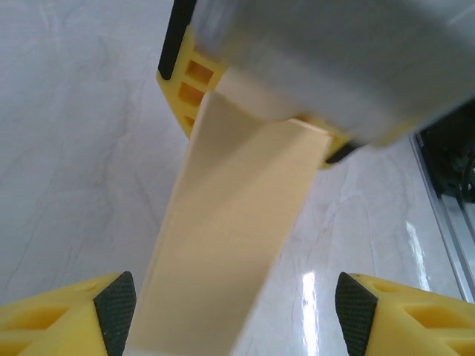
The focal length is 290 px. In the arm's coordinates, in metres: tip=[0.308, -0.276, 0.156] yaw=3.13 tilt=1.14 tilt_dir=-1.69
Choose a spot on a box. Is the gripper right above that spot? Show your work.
Box: at (237, 222)
Where the gripper would land: (219, 312)
Error right in the picture ≈ 0.000 m
Error up in the picture ≈ 0.023 m
Picture right, in the arm's axes = (cos(yaw), sin(yaw)) = (cos(3.13), sin(3.13)) = (-1.000, 0.012)
Picture up, in the arm's axes = (-sin(yaw), cos(yaw)) = (-0.012, -1.000)
Move = error right × picture right + error up × picture up = 0.000 × (-1.000, 0.012) + 0.023 × (-0.012, -1.000) = (0.000, -0.023) m
Target = tip + move = (0.308, -0.276) + (0.000, -0.023) = (0.308, -0.299) m
Length of the move = √(0.000² + (-0.023)²) = 0.023 m
Lined up (within 0.02 m)? 0.023 ≥ 0.02, so no
